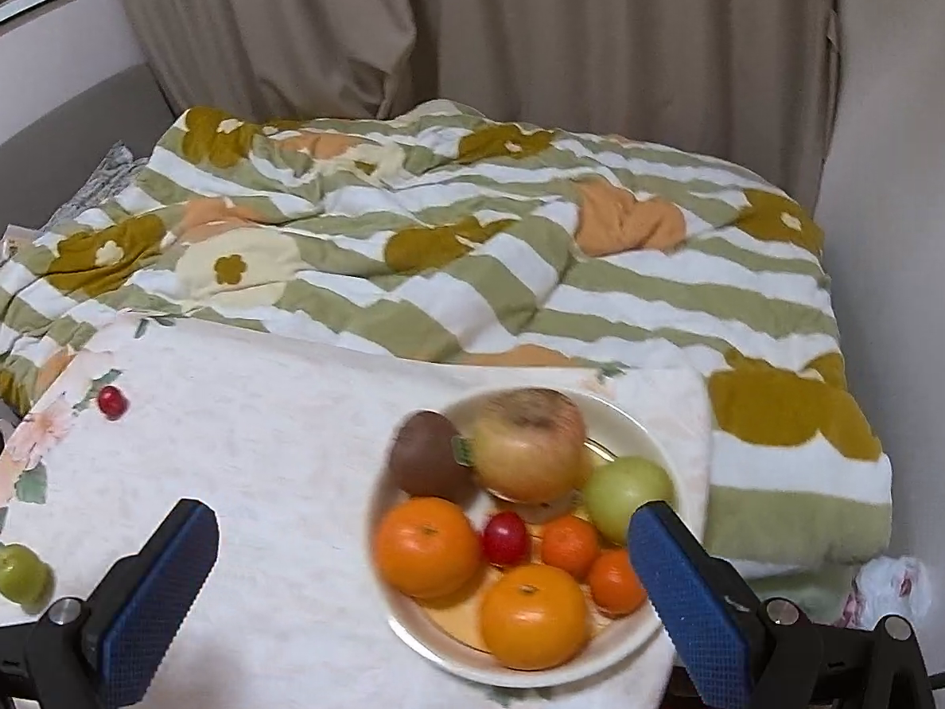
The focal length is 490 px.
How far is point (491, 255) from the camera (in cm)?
70.0
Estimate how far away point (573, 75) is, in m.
1.106
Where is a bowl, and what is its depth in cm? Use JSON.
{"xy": [615, 434], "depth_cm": 31.0}
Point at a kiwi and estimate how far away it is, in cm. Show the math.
Position in the image: (425, 465)
Edges: (391, 475), (454, 452)
Span in pixels = √((454 − 391)² + (475 − 452)²) = 67 px
Real span ≈ 4.0 cm
Distance = focal length × real span ÷ span in pixels = 490 × 4.0 ÷ 67 = 29.3 cm
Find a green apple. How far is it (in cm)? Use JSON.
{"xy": [619, 487], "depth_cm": 25.3}
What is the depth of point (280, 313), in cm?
77.4
